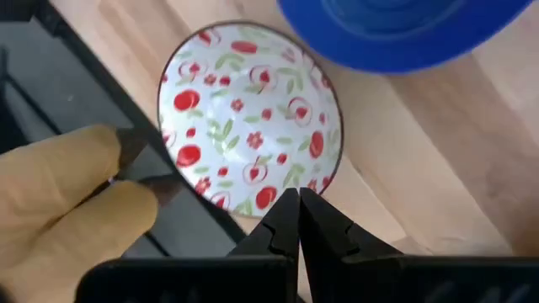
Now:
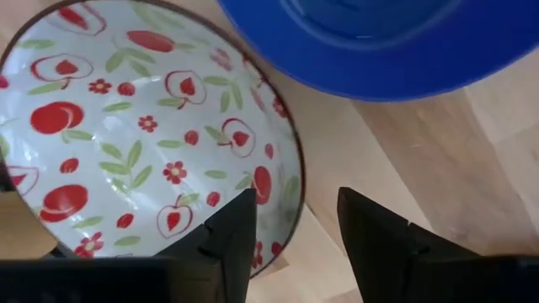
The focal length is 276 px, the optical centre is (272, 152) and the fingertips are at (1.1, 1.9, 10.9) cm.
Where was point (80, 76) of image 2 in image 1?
[200, 73]
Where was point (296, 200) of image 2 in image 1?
[338, 145]
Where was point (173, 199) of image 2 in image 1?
[253, 159]
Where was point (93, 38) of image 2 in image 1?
[212, 49]
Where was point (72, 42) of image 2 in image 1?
[201, 52]
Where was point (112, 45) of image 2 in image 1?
[221, 52]
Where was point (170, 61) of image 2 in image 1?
[254, 59]
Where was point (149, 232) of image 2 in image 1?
[238, 180]
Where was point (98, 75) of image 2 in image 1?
[210, 71]
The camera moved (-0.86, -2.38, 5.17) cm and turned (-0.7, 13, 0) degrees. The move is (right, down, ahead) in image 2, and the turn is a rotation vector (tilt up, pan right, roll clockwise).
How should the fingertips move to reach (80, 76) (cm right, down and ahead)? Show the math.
Match in image 1: (200, 73)
Lens distortion: small
Corrected for the turn = (200, 73) rotated by (0.7, -13, 0) degrees = (127, 62)
Shift in x = 127 - 80 = 47 px
Pixels from centre = 127 - 272 = -145 px
Depth = (focal length * move right - pixels from centre * move ahead) / shift = (276 * (-0.86) - (-145) * 5.17) / 47 = (-237.36 - (-749.65)) / 47 = 512.29 / 47 = 10.9 cm
Right of the camera ~ -7.7 cm
Down from the camera ~ -3.1 cm
Offset = (right, down, depth) - fingertips = (-7.7, -3.1, 10.9) - (1.1, 1.9, 10.9) = (-8.8, -5.0, 0.0) cm
Would the fingertips close on that exact spot? no
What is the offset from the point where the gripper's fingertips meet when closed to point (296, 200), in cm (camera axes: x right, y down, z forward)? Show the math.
Match in image 1: (338, 145)
Lens distortion: small
Corrected for the turn = (338, 145) rotated by (0.7, -13, 0) degrees = (274, 142)
Shift in y = 142 - 200 = -58 px
Pixels from centre = 142 - 152 = -10 px
Depth = (focal length * move down - pixels from centre * move ahead) / shift = (276 * (-2.38) - (-10) * 5.17) / (-58) = (-656.88 - (-51.7)) / (-58) = -605.18 / (-58) = 10.4 cm
Right of the camera = (x - centre x) * depth / focal length = (296 - 272) * 10.4 / 276 = 0.9 cm
Down from the camera = (y - centre y) * depth / focal length = (200 - 152) * 10.4 / 276 = 1.8 cm
Offset = (right, down, depth) - fingertips = (0.9, 1.8, 10.4) - (1.1, 1.9, 10.9) = (-0.2, -0.1, -0.5) cm
Would the fingertips close on that exact spot? yes
